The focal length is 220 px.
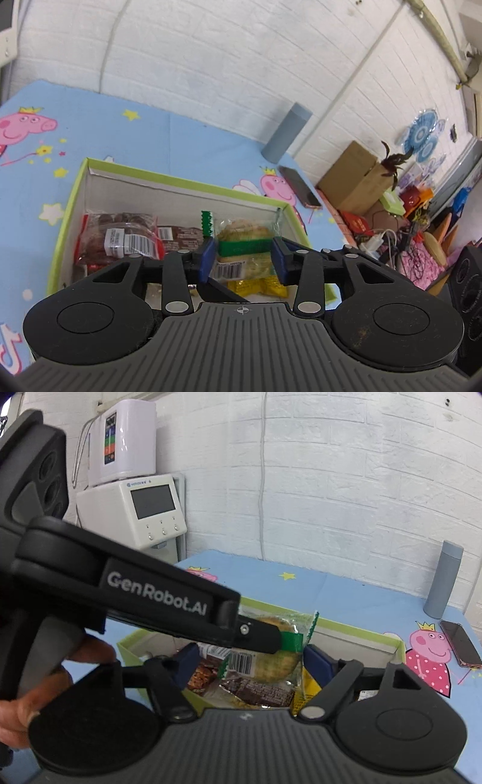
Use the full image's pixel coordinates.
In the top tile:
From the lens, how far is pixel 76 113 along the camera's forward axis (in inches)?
13.88

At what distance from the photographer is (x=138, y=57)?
0.428m

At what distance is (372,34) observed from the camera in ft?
1.684

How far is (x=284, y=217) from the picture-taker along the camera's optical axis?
334 millimetres

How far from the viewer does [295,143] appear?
768 mm

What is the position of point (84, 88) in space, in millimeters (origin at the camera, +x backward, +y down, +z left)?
(-422, -257, 411)

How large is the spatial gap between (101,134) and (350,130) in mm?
823

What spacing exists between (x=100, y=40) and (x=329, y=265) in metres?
0.602

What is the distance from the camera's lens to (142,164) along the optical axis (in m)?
0.365

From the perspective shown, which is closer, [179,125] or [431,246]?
[179,125]

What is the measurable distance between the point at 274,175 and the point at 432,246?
1.817m

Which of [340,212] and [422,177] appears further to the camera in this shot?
[422,177]

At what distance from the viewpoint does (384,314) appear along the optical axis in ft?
0.167

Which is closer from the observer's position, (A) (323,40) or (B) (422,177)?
(A) (323,40)

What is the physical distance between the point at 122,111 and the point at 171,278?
505 mm

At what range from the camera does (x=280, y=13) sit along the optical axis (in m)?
0.437

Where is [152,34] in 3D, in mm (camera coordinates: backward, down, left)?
(-400, -360, 217)
